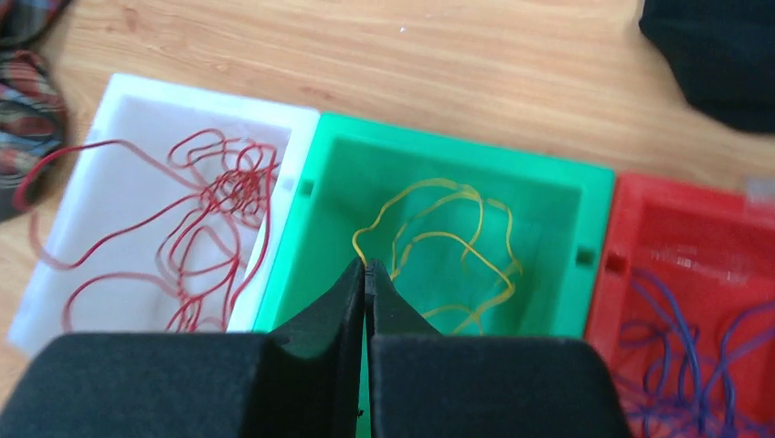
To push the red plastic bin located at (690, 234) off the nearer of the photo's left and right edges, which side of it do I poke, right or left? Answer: left
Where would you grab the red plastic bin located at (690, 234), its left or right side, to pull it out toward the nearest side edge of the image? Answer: right
